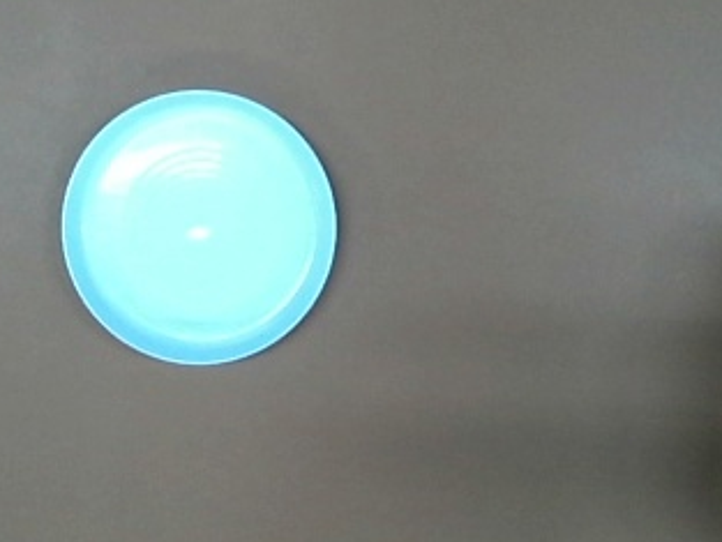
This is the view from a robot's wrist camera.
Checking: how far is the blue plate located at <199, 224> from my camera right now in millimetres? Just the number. 613
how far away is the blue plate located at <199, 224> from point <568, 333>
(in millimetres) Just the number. 269
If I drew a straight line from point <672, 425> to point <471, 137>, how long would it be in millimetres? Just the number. 249
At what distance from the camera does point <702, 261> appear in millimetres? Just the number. 643
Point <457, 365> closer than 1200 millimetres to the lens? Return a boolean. true
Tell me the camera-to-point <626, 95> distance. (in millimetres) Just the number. 632
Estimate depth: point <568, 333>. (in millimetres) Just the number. 640
